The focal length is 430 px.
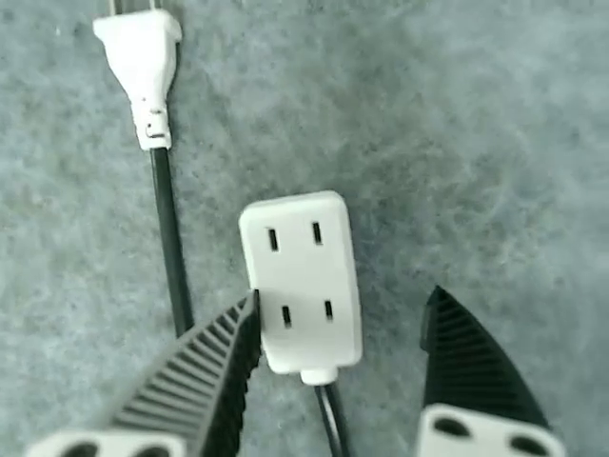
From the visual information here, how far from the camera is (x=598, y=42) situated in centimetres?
13.3

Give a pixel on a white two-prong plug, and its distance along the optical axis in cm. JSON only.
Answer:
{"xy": [138, 56], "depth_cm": 13.0}

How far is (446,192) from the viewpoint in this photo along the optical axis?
0.449 ft

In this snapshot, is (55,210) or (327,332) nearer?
(327,332)

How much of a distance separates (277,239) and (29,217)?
88 mm

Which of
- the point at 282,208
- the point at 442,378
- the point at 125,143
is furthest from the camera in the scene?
the point at 125,143

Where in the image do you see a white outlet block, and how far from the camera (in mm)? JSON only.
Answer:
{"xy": [300, 282], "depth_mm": 123}

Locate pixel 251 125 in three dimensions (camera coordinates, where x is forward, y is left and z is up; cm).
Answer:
(14.0, 1.6, 3.4)

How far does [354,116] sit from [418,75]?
0.077 ft

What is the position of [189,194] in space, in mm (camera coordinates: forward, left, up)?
(141, 37, 11)

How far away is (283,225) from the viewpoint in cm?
12.1

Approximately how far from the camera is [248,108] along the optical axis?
140 millimetres

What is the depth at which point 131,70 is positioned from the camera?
5.14 inches

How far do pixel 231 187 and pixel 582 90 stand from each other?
0.11 m

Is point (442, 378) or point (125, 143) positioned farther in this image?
point (125, 143)

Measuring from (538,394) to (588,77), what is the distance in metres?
0.10

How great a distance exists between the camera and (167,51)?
0.13 metres

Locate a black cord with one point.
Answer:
(171,247)

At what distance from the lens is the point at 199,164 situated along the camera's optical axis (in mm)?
141

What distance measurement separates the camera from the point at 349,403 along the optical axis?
0.14m
